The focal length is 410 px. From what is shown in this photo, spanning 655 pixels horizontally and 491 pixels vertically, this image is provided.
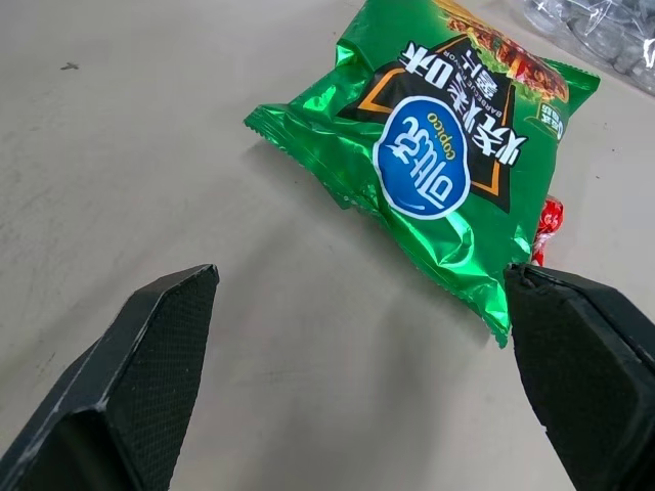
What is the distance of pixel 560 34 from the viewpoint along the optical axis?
28.9 cm

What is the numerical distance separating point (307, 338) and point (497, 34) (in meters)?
0.169

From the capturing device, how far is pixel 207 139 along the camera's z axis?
175 millimetres

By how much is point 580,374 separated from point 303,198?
0.118 metres

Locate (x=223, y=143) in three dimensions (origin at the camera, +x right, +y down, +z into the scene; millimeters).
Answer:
(-43, -44, 175)

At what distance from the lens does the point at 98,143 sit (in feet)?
0.535

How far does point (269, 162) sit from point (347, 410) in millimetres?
105

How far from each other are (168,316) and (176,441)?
0.023 metres

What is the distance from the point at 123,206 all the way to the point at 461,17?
168 millimetres

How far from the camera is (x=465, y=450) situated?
0.392 ft

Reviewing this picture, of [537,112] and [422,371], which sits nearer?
[422,371]

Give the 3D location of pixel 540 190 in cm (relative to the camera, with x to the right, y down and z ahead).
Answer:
(9.0, -2.3, 16.5)

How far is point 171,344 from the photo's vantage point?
0.237 ft

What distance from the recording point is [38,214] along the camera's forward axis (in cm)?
14.0

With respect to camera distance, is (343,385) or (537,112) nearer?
(343,385)

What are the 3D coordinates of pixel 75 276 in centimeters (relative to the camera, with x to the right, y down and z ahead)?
(-8.0, 1.0, 13.0)

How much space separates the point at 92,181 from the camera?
0.498 ft

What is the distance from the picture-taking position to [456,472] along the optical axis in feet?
0.379

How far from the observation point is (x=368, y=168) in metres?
0.144

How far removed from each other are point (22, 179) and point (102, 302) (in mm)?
62
